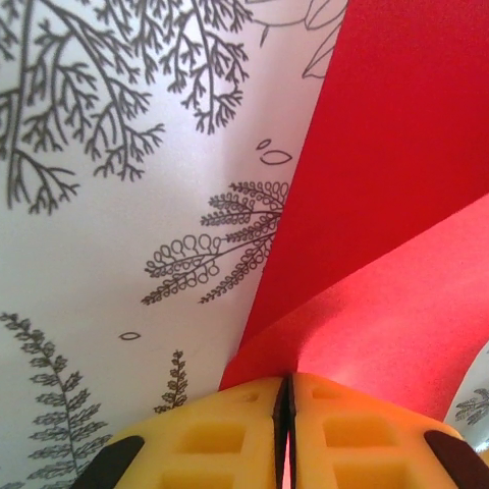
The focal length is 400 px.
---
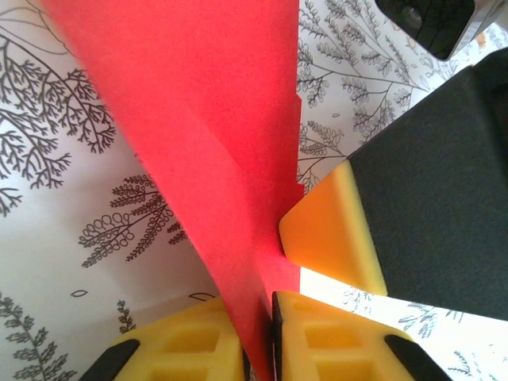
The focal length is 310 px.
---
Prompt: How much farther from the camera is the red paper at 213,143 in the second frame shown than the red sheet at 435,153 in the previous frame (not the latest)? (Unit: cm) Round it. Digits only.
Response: 2

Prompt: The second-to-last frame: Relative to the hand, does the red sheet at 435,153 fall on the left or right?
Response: right

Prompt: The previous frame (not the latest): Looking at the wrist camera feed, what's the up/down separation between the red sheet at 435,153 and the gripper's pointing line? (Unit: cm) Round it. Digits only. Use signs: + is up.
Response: 6

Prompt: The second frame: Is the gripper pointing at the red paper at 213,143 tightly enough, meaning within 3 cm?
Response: Nope

